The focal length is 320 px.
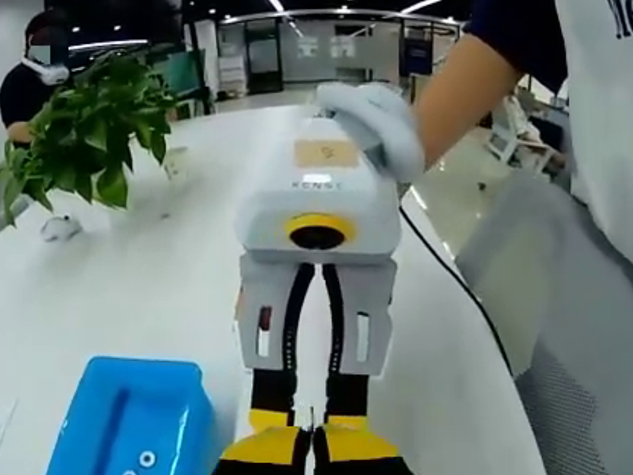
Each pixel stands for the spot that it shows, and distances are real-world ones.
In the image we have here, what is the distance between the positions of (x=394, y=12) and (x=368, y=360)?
680.5 centimetres

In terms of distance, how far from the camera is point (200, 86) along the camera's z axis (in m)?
1.56

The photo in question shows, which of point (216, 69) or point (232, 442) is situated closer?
point (232, 442)

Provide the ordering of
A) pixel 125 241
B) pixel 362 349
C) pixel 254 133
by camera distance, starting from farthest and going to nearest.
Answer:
pixel 254 133 > pixel 125 241 > pixel 362 349

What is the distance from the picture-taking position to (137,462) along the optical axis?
19.2cm

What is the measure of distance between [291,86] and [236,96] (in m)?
1.12

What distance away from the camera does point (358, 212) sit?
12.2 cm

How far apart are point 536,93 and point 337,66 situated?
376.0 cm

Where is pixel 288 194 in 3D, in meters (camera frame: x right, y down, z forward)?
(-0.010, -0.016, 0.119)

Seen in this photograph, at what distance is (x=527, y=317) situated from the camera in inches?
11.66

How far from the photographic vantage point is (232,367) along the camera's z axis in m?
0.29

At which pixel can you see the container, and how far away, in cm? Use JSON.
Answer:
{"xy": [104, 449], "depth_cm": 19.4}

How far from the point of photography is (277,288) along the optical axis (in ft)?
0.56

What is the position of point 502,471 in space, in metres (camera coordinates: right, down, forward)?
(0.159, 0.185, 0.178)

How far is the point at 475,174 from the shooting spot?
275.3cm

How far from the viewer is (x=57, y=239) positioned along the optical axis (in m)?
0.55

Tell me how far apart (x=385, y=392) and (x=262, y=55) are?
6.72 metres

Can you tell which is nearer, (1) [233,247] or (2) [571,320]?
(2) [571,320]
